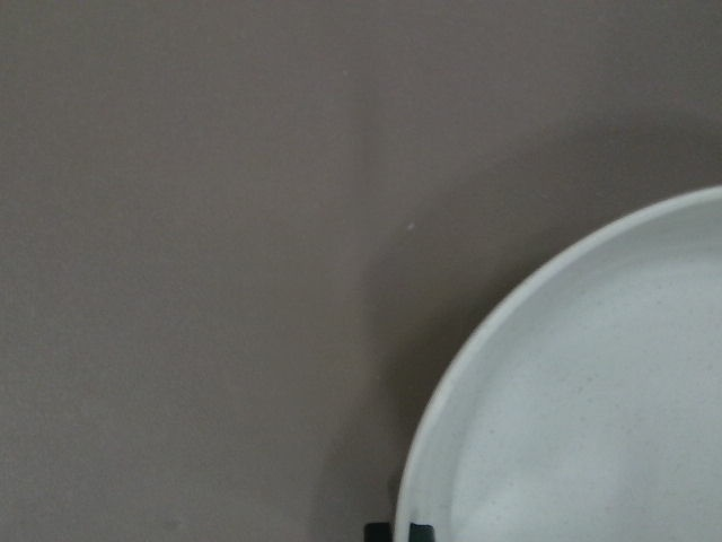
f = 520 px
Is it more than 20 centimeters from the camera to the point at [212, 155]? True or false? False
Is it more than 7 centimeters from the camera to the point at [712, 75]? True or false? True
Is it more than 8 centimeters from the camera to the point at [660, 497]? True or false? True
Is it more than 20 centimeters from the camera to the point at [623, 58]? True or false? False
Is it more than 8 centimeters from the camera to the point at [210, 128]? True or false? True
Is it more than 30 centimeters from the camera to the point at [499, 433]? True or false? False
